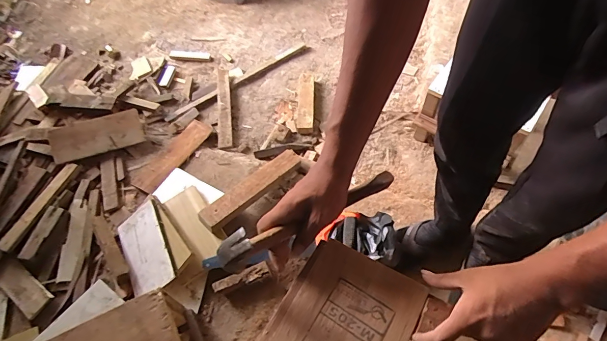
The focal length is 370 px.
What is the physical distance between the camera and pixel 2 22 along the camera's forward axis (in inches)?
66.32

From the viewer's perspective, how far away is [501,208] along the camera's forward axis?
70.3cm

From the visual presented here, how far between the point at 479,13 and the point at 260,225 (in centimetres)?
42.7

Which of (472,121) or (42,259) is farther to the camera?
(42,259)

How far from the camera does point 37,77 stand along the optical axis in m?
1.461

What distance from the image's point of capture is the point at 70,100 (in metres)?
1.325

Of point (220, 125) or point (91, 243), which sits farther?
point (220, 125)

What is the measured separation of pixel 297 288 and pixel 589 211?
0.441 meters

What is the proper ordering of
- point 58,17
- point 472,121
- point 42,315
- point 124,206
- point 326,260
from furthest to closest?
point 58,17, point 124,206, point 42,315, point 472,121, point 326,260

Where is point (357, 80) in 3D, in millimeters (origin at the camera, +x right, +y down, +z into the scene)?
(59, -99, 402)

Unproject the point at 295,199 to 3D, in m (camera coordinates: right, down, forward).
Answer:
(-0.009, 0.034, 0.430)

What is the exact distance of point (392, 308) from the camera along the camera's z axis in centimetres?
44.8

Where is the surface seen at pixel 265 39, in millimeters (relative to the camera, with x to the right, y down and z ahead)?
(-168, -574, 1603)

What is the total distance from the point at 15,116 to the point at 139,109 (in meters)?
0.445

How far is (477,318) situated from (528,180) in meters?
0.360

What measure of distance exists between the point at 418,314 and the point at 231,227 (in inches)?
30.15

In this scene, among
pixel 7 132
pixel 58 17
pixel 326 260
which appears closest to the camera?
pixel 326 260

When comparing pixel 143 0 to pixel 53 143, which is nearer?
pixel 53 143

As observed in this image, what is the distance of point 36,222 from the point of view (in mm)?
1070

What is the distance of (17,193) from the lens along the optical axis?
44.89 inches

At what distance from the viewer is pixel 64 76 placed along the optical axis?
1.447 meters

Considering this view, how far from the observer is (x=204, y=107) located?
1374 millimetres

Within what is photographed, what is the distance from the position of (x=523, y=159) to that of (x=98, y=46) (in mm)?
1744
